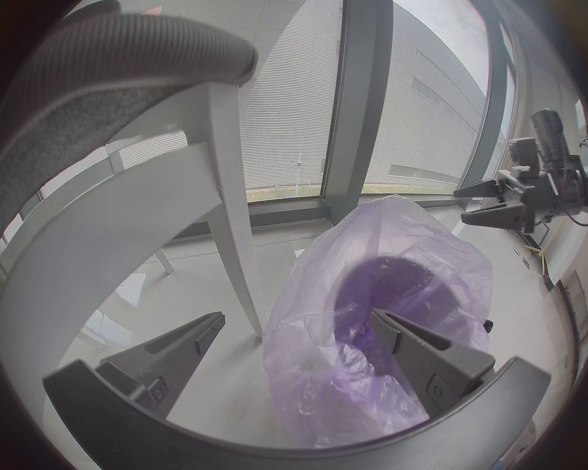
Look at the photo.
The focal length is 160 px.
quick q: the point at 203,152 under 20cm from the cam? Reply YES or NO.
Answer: YES
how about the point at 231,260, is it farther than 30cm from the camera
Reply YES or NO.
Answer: NO
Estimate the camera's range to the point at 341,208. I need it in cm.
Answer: The camera is 58.0cm from the point at 341,208.
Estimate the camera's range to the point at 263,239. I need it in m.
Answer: It's 0.575m away.
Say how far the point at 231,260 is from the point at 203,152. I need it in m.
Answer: About 0.096m.
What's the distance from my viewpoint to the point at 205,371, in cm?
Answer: Somewhere near 25.0cm.
